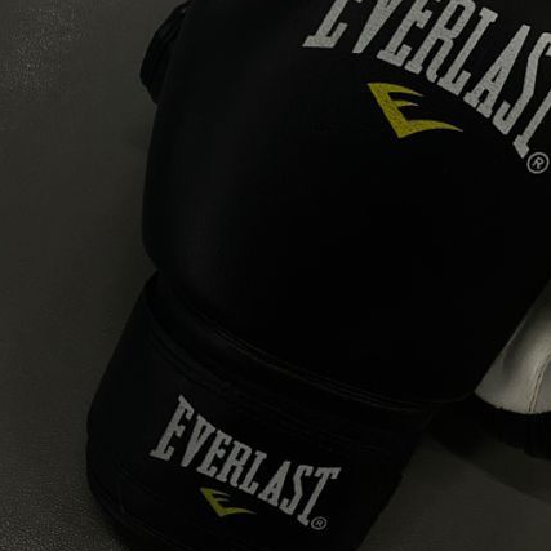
1. Verify: the spot at (127, 241) has smaller depth from the camera than the yellow everlast e logo at (398, 109).
no
2. What depth would a depth sensor at the camera report for the glove cuff (cm)?
about 59.4 centimetres
3. Estimate the camera's range to the black boxing glove at (356, 187). Use cm.
about 56.7 centimetres
4. is the camera less than 35 centimetres away from the everlast logo at (452, 45)
no
5. From where this photo was taken, how far away is the spot at (173, 341) (cm)?
about 61.1 centimetres
6. Tell me the distance between the camera and the spot at (276, 185). Use cm.
about 57.5 centimetres
